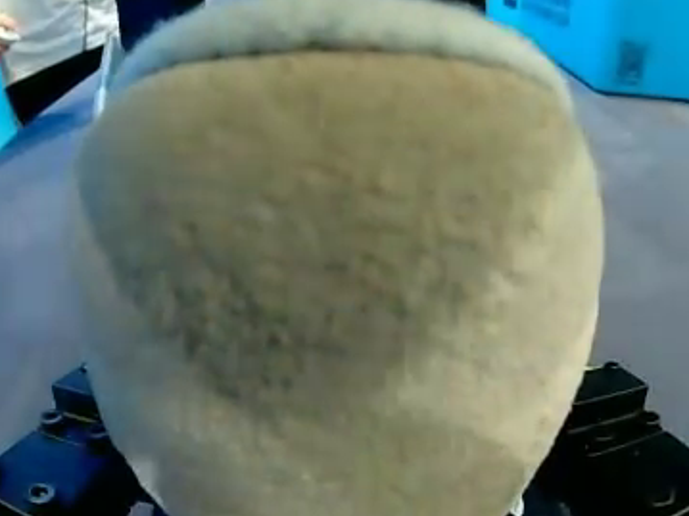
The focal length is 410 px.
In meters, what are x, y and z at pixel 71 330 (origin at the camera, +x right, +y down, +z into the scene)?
(-0.123, 0.038, 0.152)

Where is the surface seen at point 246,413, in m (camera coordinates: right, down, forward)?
(-0.011, 0.019, 0.045)

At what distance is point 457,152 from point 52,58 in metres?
1.061

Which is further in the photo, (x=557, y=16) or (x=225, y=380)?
(x=557, y=16)

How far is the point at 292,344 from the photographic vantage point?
1.67 inches

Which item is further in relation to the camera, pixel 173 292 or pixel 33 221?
pixel 33 221

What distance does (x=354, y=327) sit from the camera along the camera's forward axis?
42mm

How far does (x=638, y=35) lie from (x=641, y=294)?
1.000 ft

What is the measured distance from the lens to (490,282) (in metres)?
0.043

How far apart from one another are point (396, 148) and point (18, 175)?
373 mm

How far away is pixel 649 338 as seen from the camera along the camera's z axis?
0.434 ft

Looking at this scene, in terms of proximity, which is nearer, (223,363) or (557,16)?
(223,363)

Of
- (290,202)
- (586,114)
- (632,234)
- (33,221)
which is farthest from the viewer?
(586,114)

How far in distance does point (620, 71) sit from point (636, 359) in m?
0.329

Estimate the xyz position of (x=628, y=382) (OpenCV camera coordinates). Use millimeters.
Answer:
(58, 28, 66)

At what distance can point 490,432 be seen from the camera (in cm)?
4.7

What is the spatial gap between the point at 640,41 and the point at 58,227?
20.44 inches

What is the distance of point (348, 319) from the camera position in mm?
42

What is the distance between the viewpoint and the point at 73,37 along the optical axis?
70.4 centimetres

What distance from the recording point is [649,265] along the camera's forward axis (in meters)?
0.160

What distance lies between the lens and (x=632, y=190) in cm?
20.6

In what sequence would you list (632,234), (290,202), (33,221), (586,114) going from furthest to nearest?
(586,114) > (33,221) > (632,234) > (290,202)

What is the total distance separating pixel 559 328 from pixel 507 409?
0.012 meters
